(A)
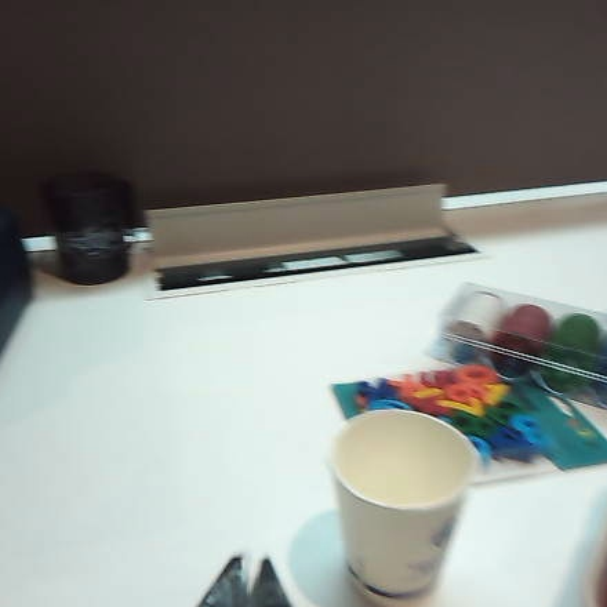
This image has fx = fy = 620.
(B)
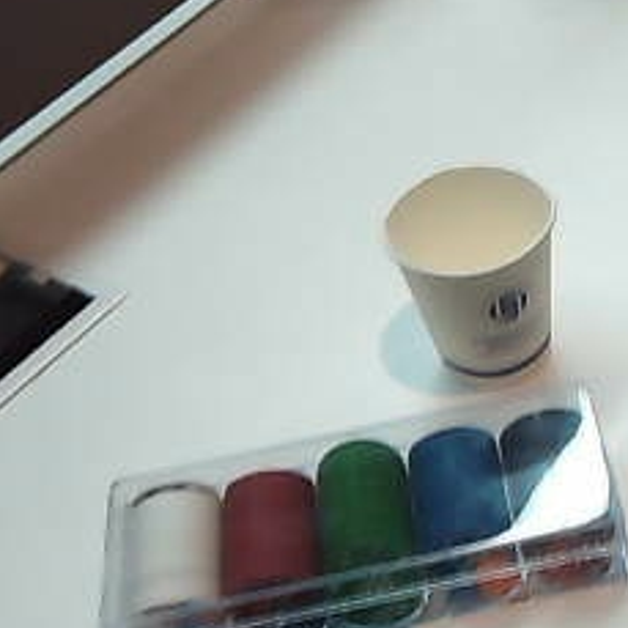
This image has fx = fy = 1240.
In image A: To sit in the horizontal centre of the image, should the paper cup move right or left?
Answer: left
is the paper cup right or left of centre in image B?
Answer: right
